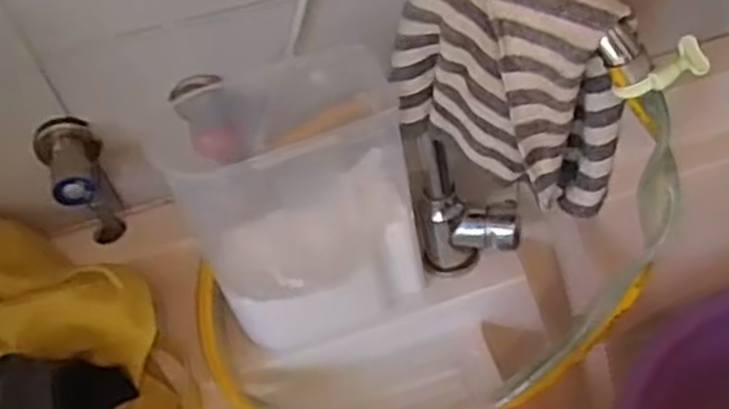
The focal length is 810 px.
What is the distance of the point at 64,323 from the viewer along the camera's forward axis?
0.615 meters

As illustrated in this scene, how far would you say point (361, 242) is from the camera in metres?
0.620

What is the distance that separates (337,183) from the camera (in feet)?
1.889

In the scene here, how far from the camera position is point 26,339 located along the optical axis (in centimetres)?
61.2

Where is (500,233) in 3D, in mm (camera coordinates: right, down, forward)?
(111, 24, 657)

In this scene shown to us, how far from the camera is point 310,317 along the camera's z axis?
68.9 cm

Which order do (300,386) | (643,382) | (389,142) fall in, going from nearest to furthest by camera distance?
(389,142)
(300,386)
(643,382)

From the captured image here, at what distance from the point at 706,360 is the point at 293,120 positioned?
1.568 ft

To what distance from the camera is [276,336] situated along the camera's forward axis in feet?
2.243

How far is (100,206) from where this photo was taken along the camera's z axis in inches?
28.23

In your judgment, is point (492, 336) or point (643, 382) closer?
point (492, 336)

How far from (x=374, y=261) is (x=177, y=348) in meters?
0.165

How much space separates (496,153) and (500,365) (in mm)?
216

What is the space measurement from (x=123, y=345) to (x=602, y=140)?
0.368 meters

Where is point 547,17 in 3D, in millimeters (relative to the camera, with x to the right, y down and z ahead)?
(103, -106, 444)

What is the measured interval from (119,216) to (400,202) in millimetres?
251

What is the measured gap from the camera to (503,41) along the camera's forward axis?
474mm

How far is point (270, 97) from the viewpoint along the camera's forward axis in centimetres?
69.6

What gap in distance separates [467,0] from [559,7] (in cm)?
6.1

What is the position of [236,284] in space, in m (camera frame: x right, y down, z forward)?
(-0.090, 0.057, 0.629)

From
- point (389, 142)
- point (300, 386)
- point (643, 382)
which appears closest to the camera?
point (389, 142)

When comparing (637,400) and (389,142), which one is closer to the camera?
(389,142)
